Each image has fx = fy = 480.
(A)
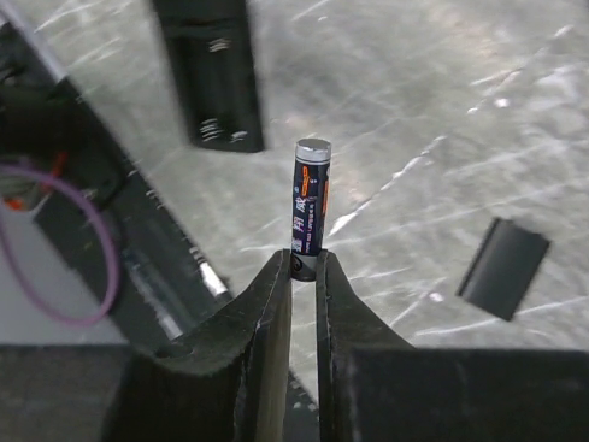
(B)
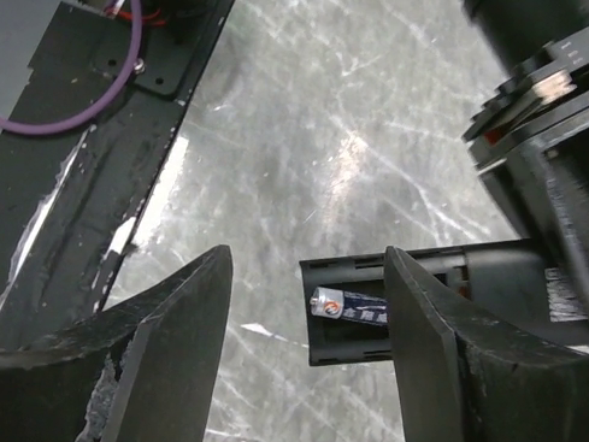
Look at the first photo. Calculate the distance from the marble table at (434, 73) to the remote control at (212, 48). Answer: 19.4 cm
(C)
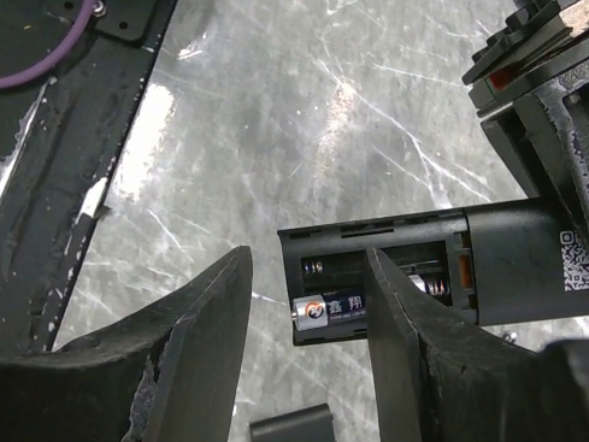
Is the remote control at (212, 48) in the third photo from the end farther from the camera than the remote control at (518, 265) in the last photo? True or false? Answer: True
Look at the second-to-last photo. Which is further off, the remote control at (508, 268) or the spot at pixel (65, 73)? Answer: The spot at pixel (65, 73)
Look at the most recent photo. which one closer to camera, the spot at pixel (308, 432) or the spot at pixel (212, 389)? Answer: The spot at pixel (212, 389)
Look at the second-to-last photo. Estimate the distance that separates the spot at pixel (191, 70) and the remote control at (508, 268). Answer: 33.1 cm
